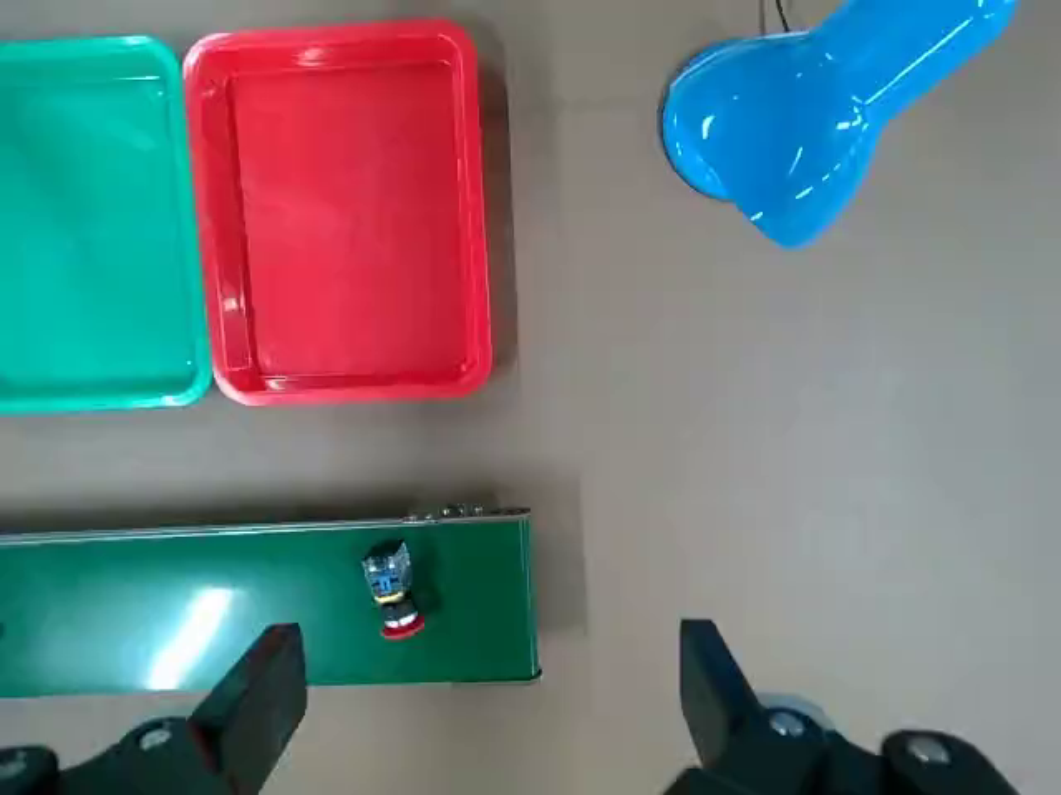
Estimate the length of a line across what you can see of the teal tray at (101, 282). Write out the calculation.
Physical span ≈ 33.1 cm
Opposite edges: (92, 40), (105, 407)
Span in the image = √((105 − 92)² + (407 − 40)²) = 367 px
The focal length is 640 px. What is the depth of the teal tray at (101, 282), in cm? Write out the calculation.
Distance from the camera = focal length × physical span ÷ span in the image = 640 × 33.1 ÷ 367 = 57.7 cm
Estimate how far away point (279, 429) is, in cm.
63.4
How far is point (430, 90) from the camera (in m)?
0.584
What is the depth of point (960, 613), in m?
0.633
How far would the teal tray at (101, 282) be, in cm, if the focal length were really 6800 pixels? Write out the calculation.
Distance from the camera = focal length × physical span ÷ span in the image = 6800 × 33.1 ÷ 367 = 613.3 cm
